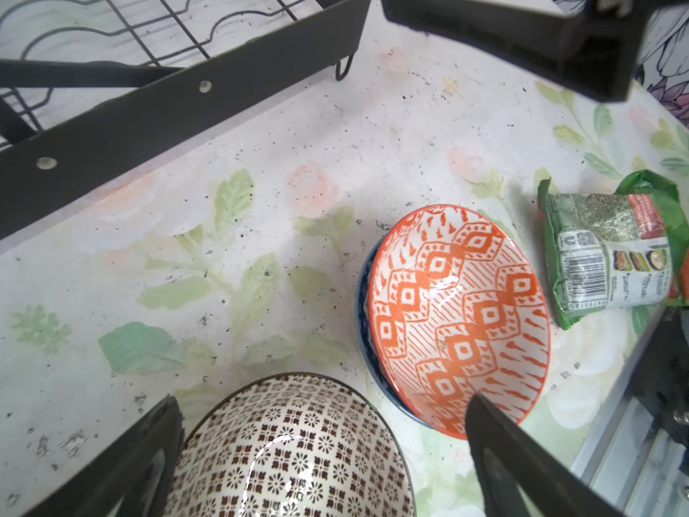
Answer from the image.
In the real scene, the orange bowl at <458, 322> and the lattice bowl at <288, 451> are separated by 13.5 centimetres, point to point.
In the real scene, the spot at pixel <476, 365> and the spot at pixel <522, 185> are separated by 19.3 centimetres, point to point.
In the real scene, the spot at pixel <225, 331> and the spot at pixel <53, 467> are separated by 11.1 centimetres, point to point.
In the real scene, the spot at pixel <444, 442> and the spot at pixel <463, 450> are separated by 1.6 centimetres, point to point.
The estimated depth of the orange bowl at <458, 322> from the camera is 21.2 centimetres.
The lattice bowl at <288, 451> has a depth from the camera of 15.6 centimetres.
